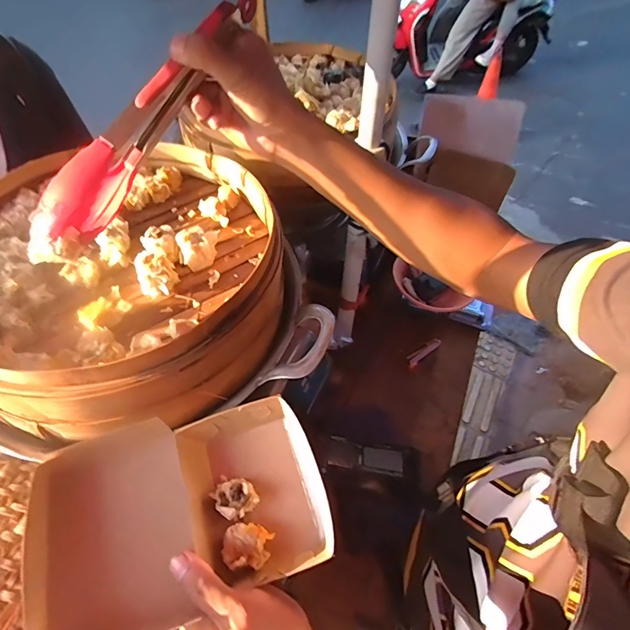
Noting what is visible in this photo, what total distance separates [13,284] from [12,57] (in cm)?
51.0

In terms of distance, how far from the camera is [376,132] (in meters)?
0.484

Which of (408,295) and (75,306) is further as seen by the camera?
(408,295)

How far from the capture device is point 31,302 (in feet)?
1.400

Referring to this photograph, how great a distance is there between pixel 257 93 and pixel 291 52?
1.902 ft

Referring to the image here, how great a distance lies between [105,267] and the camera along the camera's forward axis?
46.5cm

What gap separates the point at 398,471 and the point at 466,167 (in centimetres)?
63.1

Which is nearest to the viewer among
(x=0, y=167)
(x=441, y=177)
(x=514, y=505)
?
(x=514, y=505)

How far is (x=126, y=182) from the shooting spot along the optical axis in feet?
1.141

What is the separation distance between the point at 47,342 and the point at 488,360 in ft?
5.712

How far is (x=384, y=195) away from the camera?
39.0cm

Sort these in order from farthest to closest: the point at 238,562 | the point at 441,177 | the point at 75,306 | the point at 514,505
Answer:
the point at 441,177 → the point at 75,306 → the point at 514,505 → the point at 238,562

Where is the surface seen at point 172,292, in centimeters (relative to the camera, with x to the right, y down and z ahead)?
(-16.9, -2.7, 45.9)

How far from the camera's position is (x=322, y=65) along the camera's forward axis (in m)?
0.777

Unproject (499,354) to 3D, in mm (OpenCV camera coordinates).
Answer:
(839, 181, 1793)

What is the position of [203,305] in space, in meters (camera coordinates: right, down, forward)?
(-0.128, -0.011, 0.446)

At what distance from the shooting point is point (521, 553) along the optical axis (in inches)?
11.96

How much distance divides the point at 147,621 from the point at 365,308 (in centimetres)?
62.4

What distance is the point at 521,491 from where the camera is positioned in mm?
391

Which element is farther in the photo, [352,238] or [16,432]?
[352,238]

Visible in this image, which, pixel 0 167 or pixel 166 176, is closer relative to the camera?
pixel 166 176

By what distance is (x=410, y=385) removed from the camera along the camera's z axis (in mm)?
747

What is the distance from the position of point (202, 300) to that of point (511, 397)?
1.565 meters
